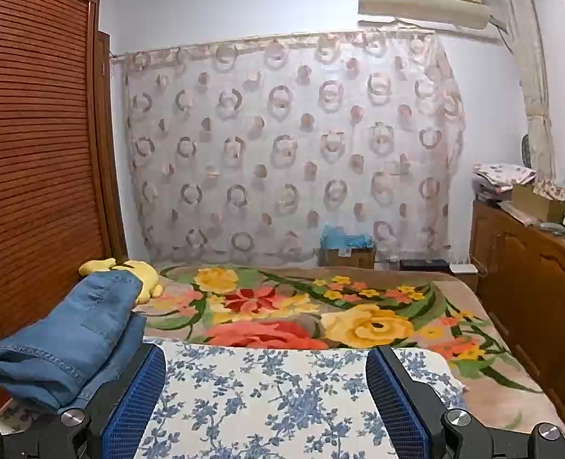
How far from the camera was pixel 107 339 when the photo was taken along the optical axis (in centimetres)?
44.7

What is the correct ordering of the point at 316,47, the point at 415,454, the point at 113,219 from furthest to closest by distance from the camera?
the point at 316,47 > the point at 113,219 > the point at 415,454

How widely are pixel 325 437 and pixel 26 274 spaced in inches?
40.58

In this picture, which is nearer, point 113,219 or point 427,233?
point 113,219

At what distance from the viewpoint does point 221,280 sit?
4.518 ft

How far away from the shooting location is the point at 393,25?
1776mm

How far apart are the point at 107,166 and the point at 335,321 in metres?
1.11

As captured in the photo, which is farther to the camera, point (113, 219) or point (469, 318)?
point (113, 219)

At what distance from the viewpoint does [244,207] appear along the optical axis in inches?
84.64

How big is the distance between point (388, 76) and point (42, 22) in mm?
1754

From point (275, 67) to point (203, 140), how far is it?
627 millimetres

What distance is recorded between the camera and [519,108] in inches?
67.79

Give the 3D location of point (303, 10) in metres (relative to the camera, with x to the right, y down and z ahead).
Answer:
(0.137, -1.337, 1.835)

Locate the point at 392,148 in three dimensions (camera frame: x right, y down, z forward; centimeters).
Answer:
(63.6, -47.9, 194.1)

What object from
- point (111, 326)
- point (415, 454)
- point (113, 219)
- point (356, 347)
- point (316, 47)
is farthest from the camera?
point (316, 47)

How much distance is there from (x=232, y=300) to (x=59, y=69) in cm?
107.1

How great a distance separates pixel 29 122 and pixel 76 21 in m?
0.49

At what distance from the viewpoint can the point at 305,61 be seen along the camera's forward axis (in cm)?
191.7

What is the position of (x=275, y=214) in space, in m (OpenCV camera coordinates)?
(-0.041, -0.090, 2.133)

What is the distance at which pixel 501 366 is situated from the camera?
2.327 ft

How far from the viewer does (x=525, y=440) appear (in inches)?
2.56

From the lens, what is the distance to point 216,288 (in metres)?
1.31

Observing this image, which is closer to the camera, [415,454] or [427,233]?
[415,454]
